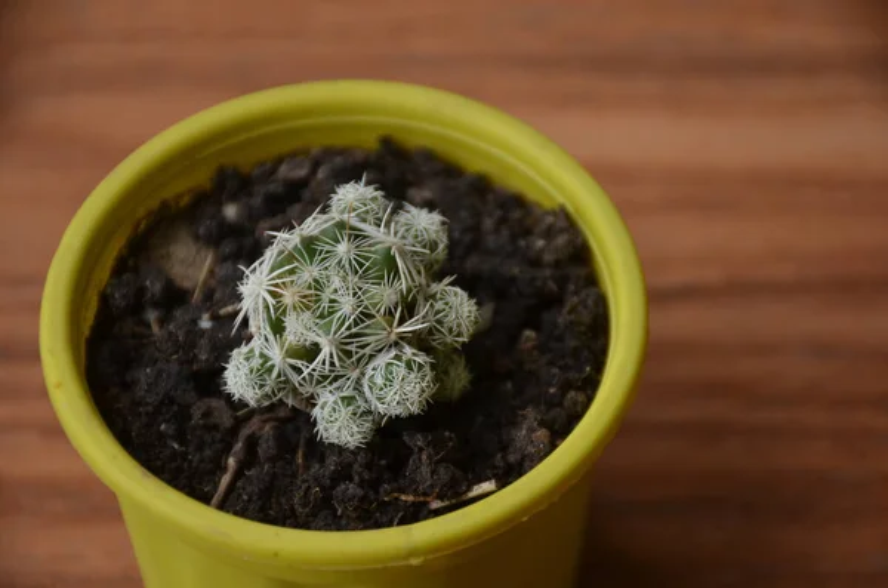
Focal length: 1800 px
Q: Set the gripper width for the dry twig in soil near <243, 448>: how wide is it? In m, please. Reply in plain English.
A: The width of the dry twig in soil near <243, 448> is 0.002 metres.
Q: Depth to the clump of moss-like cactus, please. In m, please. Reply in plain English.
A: The distance from the camera to the clump of moss-like cactus is 0.196 metres.
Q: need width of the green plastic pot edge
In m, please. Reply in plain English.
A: For the green plastic pot edge, the width is 0.072 metres.
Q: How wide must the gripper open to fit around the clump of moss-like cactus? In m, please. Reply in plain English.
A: The clump of moss-like cactus is roughly 0.027 metres across.
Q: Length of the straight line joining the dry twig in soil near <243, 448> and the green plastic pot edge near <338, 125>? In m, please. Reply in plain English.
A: The Euclidean distance from the dry twig in soil near <243, 448> to the green plastic pot edge near <338, 125> measures 0.046 metres.
